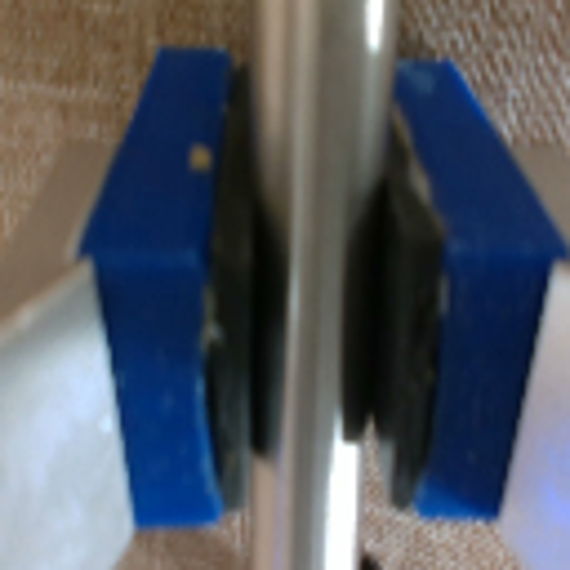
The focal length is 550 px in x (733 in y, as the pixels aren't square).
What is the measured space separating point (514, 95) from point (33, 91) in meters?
0.178

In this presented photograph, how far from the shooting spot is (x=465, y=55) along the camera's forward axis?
188 mm

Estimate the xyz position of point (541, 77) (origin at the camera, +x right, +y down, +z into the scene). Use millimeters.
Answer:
(86, -52, 187)

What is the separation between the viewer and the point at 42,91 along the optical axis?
0.706 feet

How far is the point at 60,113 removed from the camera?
0.220 meters

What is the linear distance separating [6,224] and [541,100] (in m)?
0.231

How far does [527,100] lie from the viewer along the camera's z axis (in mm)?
191

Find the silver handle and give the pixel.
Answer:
[313, 135]

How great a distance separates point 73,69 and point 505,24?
0.513ft

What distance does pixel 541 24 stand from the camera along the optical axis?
0.597 feet

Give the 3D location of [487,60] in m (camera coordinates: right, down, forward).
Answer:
(0.068, -0.056, 0.187)

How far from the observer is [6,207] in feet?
0.836

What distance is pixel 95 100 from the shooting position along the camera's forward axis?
21.7cm

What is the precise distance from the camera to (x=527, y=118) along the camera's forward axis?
194mm
